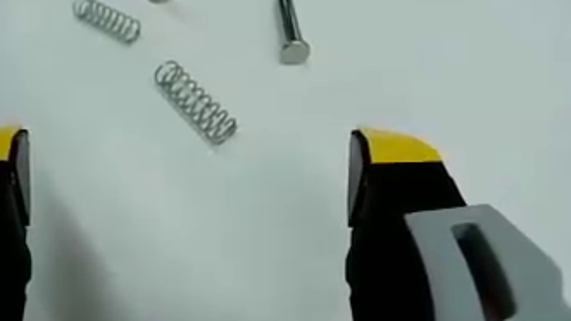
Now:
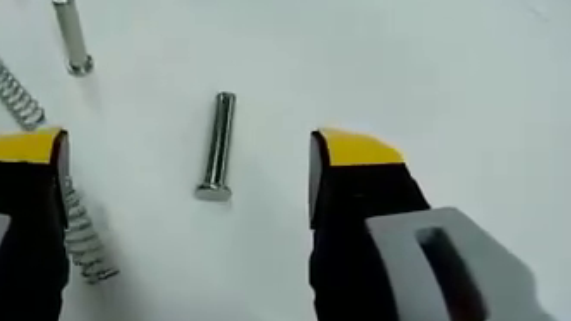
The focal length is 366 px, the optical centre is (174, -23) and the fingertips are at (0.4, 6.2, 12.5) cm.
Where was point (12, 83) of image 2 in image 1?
[107, 12]
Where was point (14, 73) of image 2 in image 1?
[107, 3]
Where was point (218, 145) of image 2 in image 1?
[290, 19]
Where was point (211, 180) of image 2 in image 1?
[293, 39]
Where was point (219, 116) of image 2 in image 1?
[284, 3]
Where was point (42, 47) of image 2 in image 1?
out of view
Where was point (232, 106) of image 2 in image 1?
out of view
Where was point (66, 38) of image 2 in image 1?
out of view
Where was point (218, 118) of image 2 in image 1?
[283, 5]
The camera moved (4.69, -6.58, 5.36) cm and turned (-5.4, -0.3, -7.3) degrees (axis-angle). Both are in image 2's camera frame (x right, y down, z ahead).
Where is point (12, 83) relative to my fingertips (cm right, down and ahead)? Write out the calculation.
Same point in image 1: (107, 12)
Lens distortion: too large to triangulate
Depth by eye ≈ 19.4 cm
Right of the camera ≈ -9.5 cm
Down from the camera ≈ 6.2 cm
From the fingertips = (right, down, depth) − fingertips = (-9.5, 6.2, 19.4) − (0.4, 6.2, 12.5) = (-9.9, 0.0, 6.9) cm
Is that point where the fingertips would close? no
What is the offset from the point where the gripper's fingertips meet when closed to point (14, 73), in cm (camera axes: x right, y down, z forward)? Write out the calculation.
Same point in image 1: (107, 3)
Lens distortion: too large to triangulate
Depth by eye ≈ 20.3 cm
Right of the camera ≈ -9.8 cm
Down from the camera ≈ 5.9 cm
From the fingertips = (right, down, depth) − fingertips = (-9.8, 5.9, 20.3) − (0.4, 6.2, 12.5) = (-10.2, -0.3, 7.8) cm
Is that point where the fingertips would close? no
